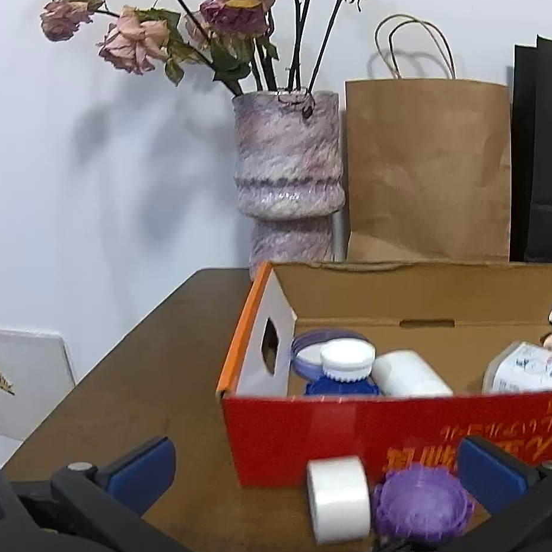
**Question:** Would a line sliding down from the top of the photo reach the lid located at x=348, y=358 before the vase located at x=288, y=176?
**Answer:** no

**Question:** Considering only the white tape roll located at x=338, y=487 and the vase, is the vase in the background or the foreground?
**Answer:** the background

**Question:** Trimming the image from the top edge downward, which of the vase or the lid stays visible longer?
**Answer:** the lid

**Question:** Pulling the box located at x=453, y=313 to centre it in the picture: is the leading edge its right or left side?
**Answer:** left

